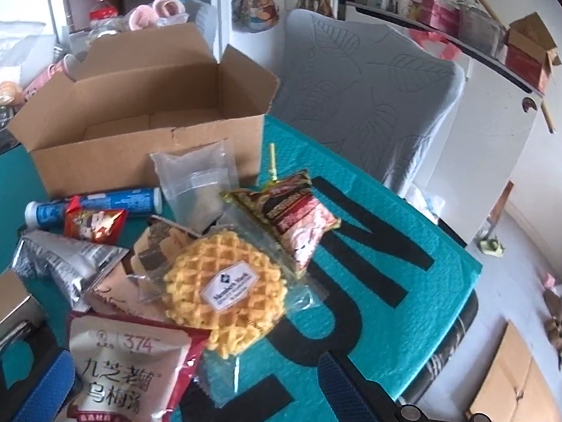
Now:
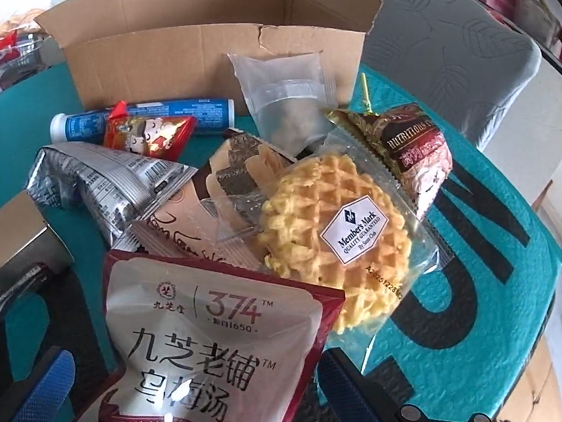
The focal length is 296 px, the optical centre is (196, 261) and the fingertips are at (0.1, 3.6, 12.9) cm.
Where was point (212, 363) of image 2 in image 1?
[132, 378]
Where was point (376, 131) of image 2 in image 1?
[259, 207]
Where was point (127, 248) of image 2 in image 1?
[82, 309]
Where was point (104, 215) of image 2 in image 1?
[66, 287]
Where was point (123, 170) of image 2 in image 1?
[77, 256]
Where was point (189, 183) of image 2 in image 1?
[119, 263]
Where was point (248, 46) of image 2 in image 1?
[166, 145]
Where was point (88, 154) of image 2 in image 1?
[53, 243]
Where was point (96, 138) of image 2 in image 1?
[59, 224]
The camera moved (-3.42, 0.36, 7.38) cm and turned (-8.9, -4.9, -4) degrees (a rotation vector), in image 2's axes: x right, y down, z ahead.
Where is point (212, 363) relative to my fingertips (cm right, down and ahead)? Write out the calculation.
Match in image 1: (132, 378)
Lens distortion: too large to triangulate
Estimated depth ≈ 10.3 cm
Right of the camera ≈ 0.6 cm
Down from the camera ≈ 3.7 cm
Offset = (right, down, depth) − fingertips = (0.6, 3.7, 10.3) − (0.1, 3.6, 12.9) = (0.5, 0.1, -2.6) cm
Between the fingers? maybe
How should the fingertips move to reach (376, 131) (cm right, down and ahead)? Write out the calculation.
Match in image 1: (259, 207)
Lens distortion: too large to triangulate
Estimated depth ≈ 13.9 cm
Right of the camera ≈ 10.7 cm
Down from the camera ≈ -7.7 cm
Offset = (right, down, depth) − fingertips = (10.7, -7.7, 13.9) − (0.1, 3.6, 12.9) = (10.6, -11.3, 1.0) cm
Between the fingers? no
